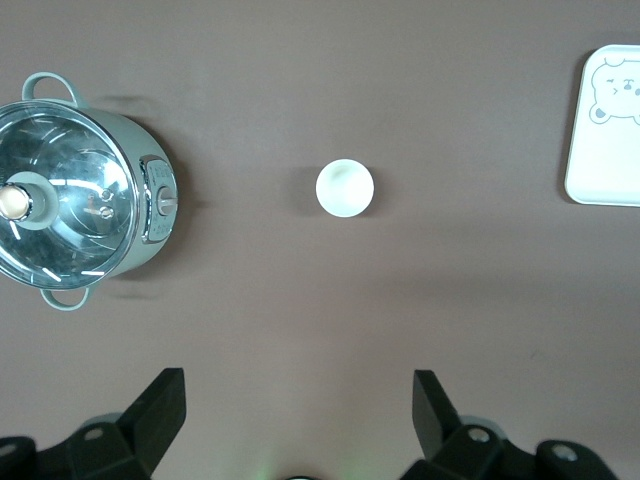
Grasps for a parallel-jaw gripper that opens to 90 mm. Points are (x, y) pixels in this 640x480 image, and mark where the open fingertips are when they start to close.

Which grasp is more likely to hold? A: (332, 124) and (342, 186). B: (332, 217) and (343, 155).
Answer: B

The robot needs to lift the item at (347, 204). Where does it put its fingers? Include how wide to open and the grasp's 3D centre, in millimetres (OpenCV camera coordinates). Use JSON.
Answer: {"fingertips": [[312, 186], [376, 189]], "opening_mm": 90, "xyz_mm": [30, -80, 550]}

